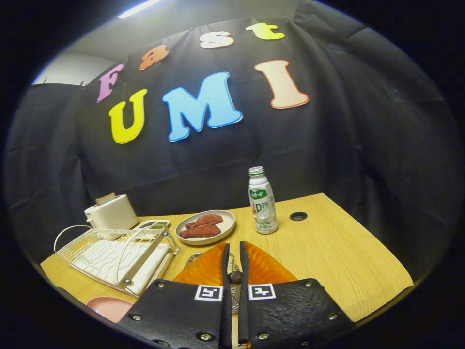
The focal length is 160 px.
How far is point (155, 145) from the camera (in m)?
0.65
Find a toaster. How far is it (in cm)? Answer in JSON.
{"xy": [111, 212], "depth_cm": 47.7}
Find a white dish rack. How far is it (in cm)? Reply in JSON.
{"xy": [115, 254], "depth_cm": 33.4}
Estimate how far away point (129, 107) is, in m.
0.62
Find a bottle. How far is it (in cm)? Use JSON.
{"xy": [262, 201], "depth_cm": 36.6}
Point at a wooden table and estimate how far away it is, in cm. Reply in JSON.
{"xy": [348, 261], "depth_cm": 19.8}
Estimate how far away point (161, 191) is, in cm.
69.4
